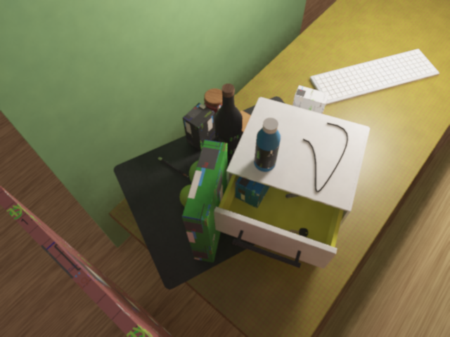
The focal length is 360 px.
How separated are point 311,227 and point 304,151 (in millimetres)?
185

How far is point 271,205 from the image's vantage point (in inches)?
35.22

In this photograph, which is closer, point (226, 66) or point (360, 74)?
point (360, 74)

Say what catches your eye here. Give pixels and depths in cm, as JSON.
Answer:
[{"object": "box", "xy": [199, 126], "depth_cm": 103.0}]

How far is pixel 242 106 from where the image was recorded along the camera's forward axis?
48.13 inches

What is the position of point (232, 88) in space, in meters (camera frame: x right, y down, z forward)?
(0.018, -0.192, 0.862)

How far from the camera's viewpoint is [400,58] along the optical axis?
4.276 feet

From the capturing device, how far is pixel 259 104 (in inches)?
35.84

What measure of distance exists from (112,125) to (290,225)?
0.77 metres

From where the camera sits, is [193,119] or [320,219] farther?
[193,119]

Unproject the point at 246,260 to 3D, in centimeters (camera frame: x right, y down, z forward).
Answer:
(5.7, 24.2, 95.4)

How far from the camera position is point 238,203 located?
899 mm

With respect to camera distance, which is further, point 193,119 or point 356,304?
point 356,304

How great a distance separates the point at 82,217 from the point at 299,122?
58.67 inches

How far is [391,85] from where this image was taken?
48.86 inches

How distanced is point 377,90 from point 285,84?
31.4 centimetres

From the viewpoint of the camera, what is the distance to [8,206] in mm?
641

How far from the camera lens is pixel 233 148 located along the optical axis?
3.350 ft
